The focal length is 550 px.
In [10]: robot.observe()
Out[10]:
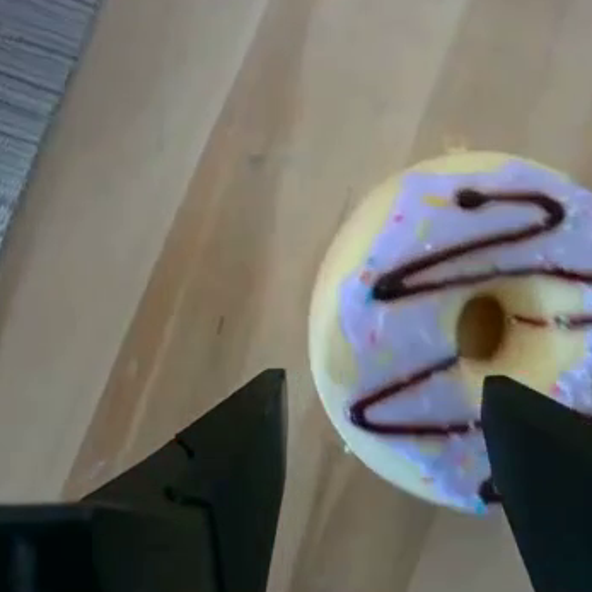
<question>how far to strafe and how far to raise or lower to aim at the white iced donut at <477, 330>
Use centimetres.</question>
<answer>2.4 centimetres right, 0.1 centimetres up</answer>
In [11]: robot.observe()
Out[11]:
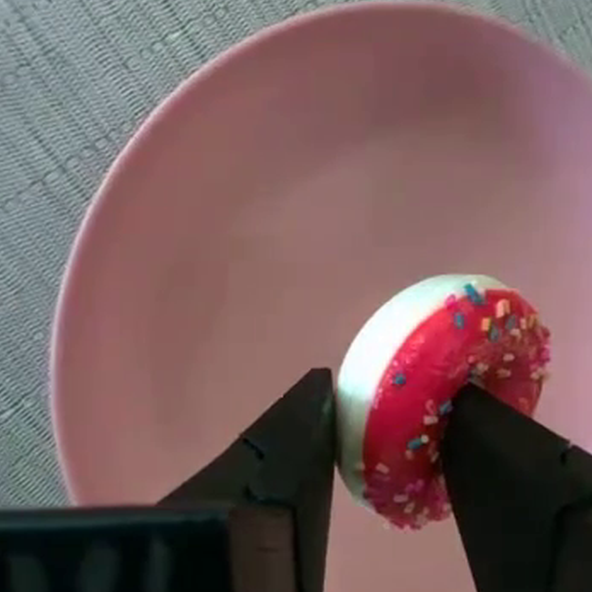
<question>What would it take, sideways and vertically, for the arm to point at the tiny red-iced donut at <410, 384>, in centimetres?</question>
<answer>0.1 centimetres right, 1.3 centimetres up</answer>
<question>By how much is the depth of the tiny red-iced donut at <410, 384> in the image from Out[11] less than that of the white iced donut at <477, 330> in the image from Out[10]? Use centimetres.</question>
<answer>5.1 centimetres</answer>
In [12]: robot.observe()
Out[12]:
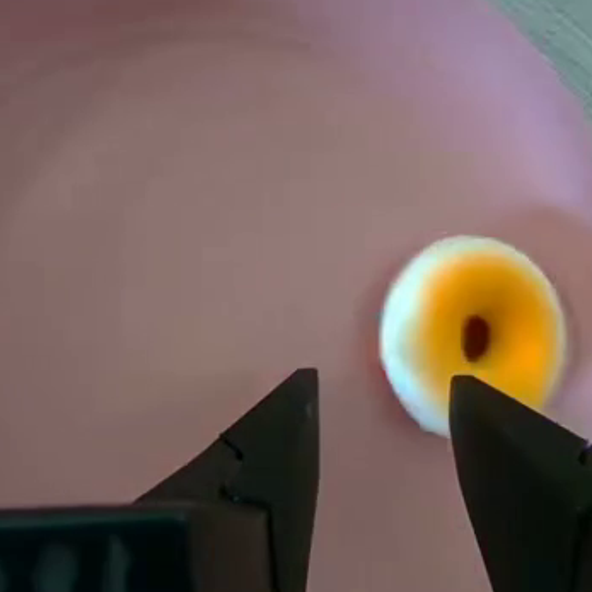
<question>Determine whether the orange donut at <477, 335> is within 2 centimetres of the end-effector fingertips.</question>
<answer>No</answer>
